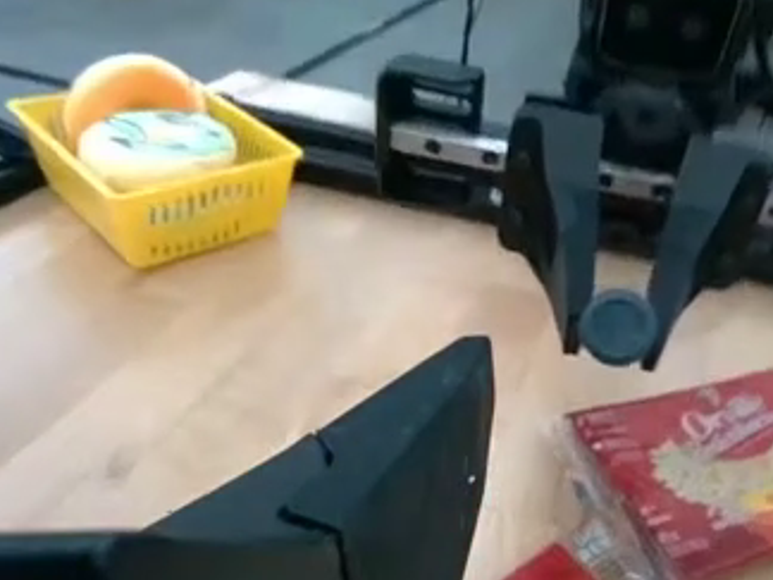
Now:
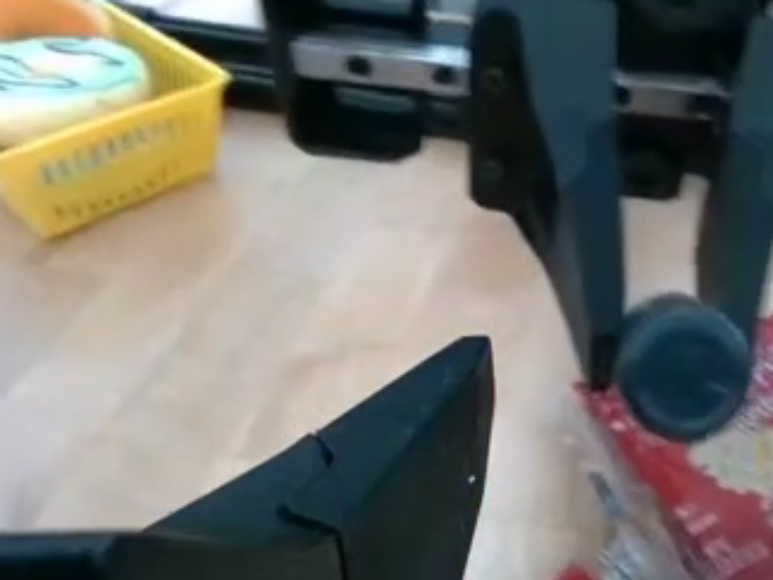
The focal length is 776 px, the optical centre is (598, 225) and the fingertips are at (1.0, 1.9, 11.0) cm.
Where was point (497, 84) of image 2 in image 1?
[523, 163]
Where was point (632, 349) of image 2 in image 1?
[588, 312]
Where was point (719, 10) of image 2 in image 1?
[672, 129]
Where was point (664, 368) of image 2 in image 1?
[605, 321]
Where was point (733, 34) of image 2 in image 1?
[681, 146]
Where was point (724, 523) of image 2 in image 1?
[675, 522]
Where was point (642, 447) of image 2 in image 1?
[617, 463]
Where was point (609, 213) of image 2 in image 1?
[589, 250]
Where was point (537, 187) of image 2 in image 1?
[545, 232]
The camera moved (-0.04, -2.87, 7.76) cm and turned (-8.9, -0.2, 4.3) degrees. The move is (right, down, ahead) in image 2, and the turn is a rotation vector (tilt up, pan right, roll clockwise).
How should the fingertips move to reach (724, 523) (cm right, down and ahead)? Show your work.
Same point in image 1: (675, 522)
Lens distortion: small
With the camera's turn undone = (675, 522) rotated by (8.9, 0.2, -4.3) degrees = (691, 384)
Parallax in y = 384 − 523 = -139 px
Pixels from centre = 384 − 225 = 159 px
Depth = (focal length × move down − pixels from centre × move ahead) / parallax = (776 × (-2.87) − 159 × 7.76) / (-139) = (-2227.12 − 1233.84) / (-139) = -3460.96 / (-139) = 24.9 cm
Right of the camera = (x − centre x) × depth / focal length = (724 − 598) × 24.9 / 776 = 4.0 cm
Down from the camera = (y − centre y) × depth / focal length = (523 − 225) × 24.9 / 776 = 9.6 cm
Offset = (right, down, depth) − fingertips = (4.0, 9.6, 24.9) − (1.0, 1.9, 11.0) = (3.0, 7.7, 13.9) cm
Between the fingers? no
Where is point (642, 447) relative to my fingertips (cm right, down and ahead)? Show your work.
Same point in image 1: (617, 463)
Lens distortion: small
With the camera's turn undone = (617, 463) rotated by (8.9, 0.2, -4.3) degrees = (632, 334)
Parallax in y = 334 − 447 = -113 px
Pixels from centre = 334 − 225 = 109 px
Depth = (focal length × move down − pixels from centre × move ahead) / parallax = (776 × (-2.87) − 109 × 7.76) / (-113) = (-2227.12 − 845.84) / (-113) = -3072.96 / (-113) = 27.2 cm
Right of the camera = (x − centre x) × depth / focal length = (642 − 598) × 27.2 / 776 = 1.5 cm
Down from the camera = (y − centre y) × depth / focal length = (447 − 225) × 27.2 / 776 = 7.8 cm
Offset = (right, down, depth) − fingertips = (1.5, 7.8, 27.2) − (1.0, 1.9, 11.0) = (0.5, 5.9, 16.2) cm
Between the fingers? no
